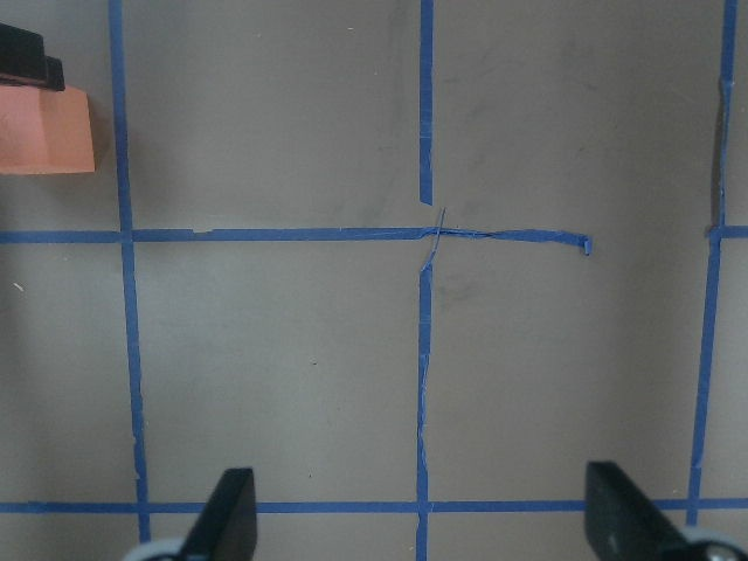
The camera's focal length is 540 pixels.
Where does the orange block at [44, 125] sit laterally compared with the fingertips (inches)?
Left: 9.6 inches.
Suppose you drive the end effector forward by 7 inches. Would you still come up short of the orange block at [44, 125]?
Yes.
Which way in the onboard image, up or down, gets the tool pointing at the orange block at [44, 125]?
Up.
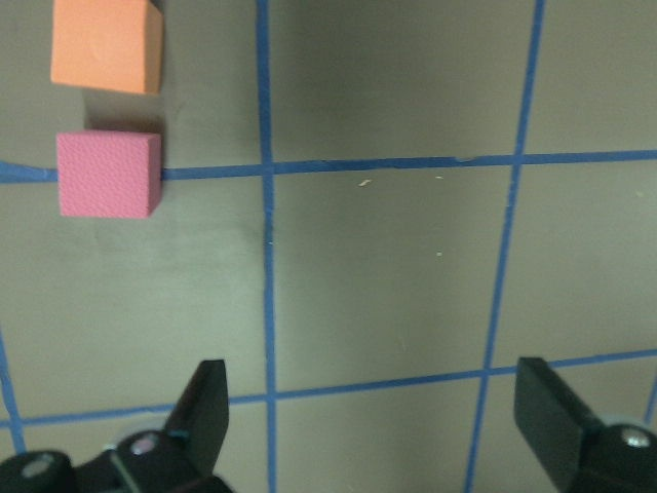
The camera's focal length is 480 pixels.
Where does the orange block at [106, 40] sit laterally compared with the fingertips (inches)?
Left: 6.1 inches.
Suppose you drive the end effector forward by 2.7 inches. Would you still come up short of the orange block at [106, 40]?
Yes.
Which way in the onboard image, up or down, gets the tool pointing at the orange block at [106, 40]?
Up.
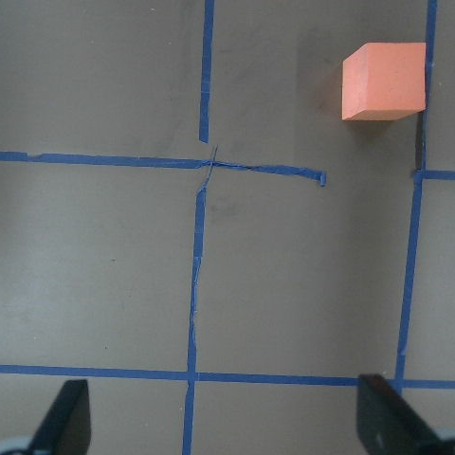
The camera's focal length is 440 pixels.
Where does the orange block at [382, 89] sit laterally compared with the fingertips (inches)?
Right: 6.7 inches.
Suppose you drive the end effector forward by 7 inches. Would you still come up short of the orange block at [382, 89]?
Yes.
Which way in the onboard image, up or down, gets the tool pointing at the orange block at [382, 89]?
Up.
